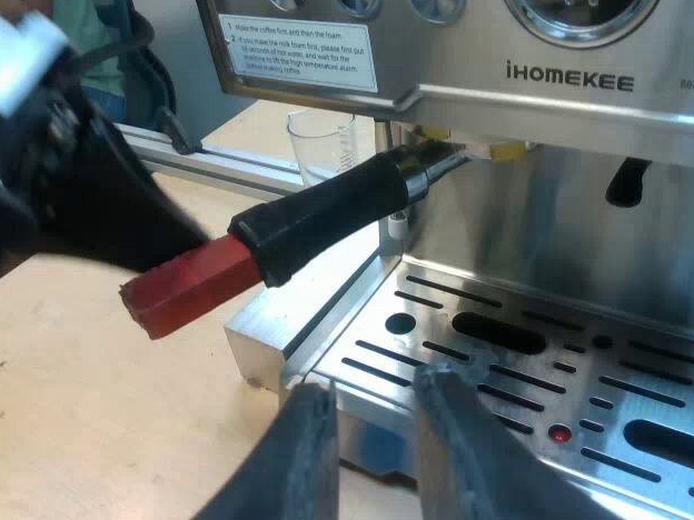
For the holder seen at x=433, y=159 and the espresso machine seen at x=573, y=75, whose distance to the camera is larger? holder
Find the distance between the spot at pixel x=586, y=382 and the camera. Use centimeters. A rough figure will do. Number only. 36
Compute the depth of the spot at pixel x=283, y=221 in camera coordinates. Use centimeters. A rough figure will do. Number only. 27
Which is at less depth: the spot at pixel x=235, y=70 or the spot at pixel x=103, y=331? spot at pixel x=235, y=70
Find the distance between the holder seen at x=433, y=159 and the espresso machine seen at x=573, y=75. Use centimeters. A rough figure will do. Number only. 10
